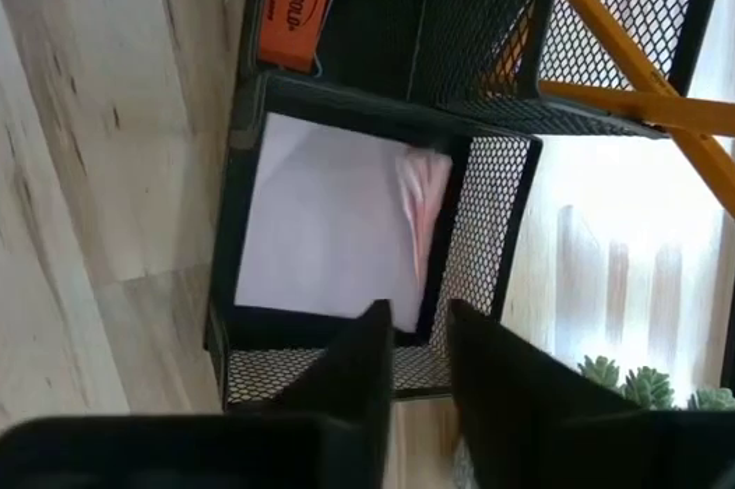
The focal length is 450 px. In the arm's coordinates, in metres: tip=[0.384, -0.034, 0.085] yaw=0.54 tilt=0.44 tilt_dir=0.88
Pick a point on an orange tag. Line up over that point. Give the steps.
Orange tag: at (284, 37)
Spot straight below the gripper: (321, 241)
Error right in the picture ≈ -0.017 m
Error up in the picture ≈ 0.075 m
Picture right, in the arm's axes = (cos(yaw), sin(yaw)) = (cos(0.54), sin(0.54)) = (0.858, 0.514)
Picture up, in the arm's axes = (-sin(yaw), cos(yaw)) = (-0.514, 0.858)
Move = error right × picture right + error up × picture up = -0.017 × (0.858, 0.514) + 0.075 × (-0.514, 0.858) = (-0.053, 0.056) m
New position = tip + move = (0.384, -0.034) + (-0.053, 0.056) = (0.331, 0.022) m
Length of the move = √((-0.053)² + 0.056²) = 0.077 m
Lined up already (within 0.02 m)? 0.077 ≥ 0.02, so no
